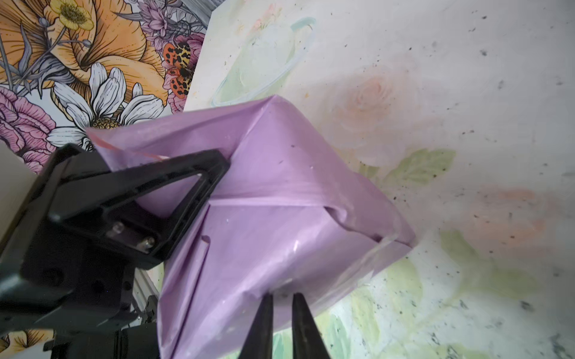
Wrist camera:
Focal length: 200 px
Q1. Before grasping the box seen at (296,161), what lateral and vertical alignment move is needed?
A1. 0.7 centimetres right; 5.8 centimetres up.

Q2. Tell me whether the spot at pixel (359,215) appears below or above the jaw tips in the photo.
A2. Above.

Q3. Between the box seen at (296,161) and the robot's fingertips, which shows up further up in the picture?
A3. The box seen at (296,161).

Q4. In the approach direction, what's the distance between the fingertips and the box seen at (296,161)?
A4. About 2.3 centimetres.

